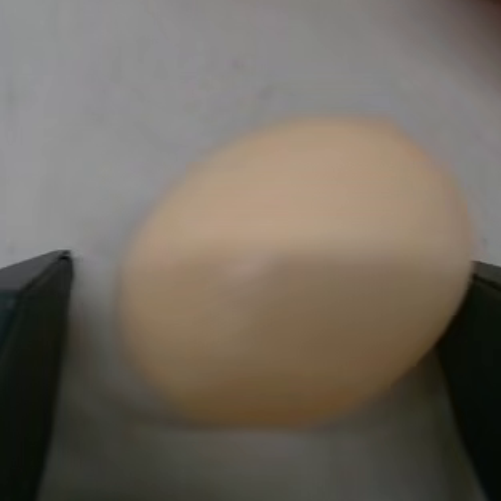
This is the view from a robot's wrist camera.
> What width must the gripper clear to close on the close-up smooth tan-orange oval egg near (300, 276)?
Close to 4.7 cm.
